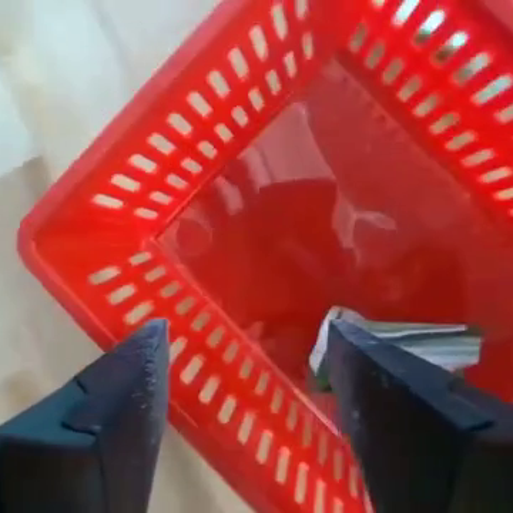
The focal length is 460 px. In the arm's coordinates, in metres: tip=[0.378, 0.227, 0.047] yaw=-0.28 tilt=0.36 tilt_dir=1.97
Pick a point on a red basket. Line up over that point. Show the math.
Red basket: at (485, 156)
Spot straight below the gripper: (275, 302)
Gap right in the image ≈ 0.058 m
Gap up in the image ≈ 0.045 m
Image right, in the arm's axes = (cos(yaw), sin(yaw)) = (cos(-0.28), sin(-0.28)) = (0.961, -0.276)
Image up, in the arm's axes = (-sin(yaw), cos(yaw)) = (0.276, 0.961)
Move = gap right * image right + gap up * image up = 0.058 * (0.961, -0.276) + 0.045 * (0.276, 0.961) = (0.068, 0.027) m
Target = tip + move = (0.378, 0.227) + (0.068, 0.027) = (0.446, 0.254) m
Distance to move = sqrt(0.068^2 + 0.027^2) = 0.073 m
Lined up already (within 0.02 m)? 0.073 >= 0.02, so no
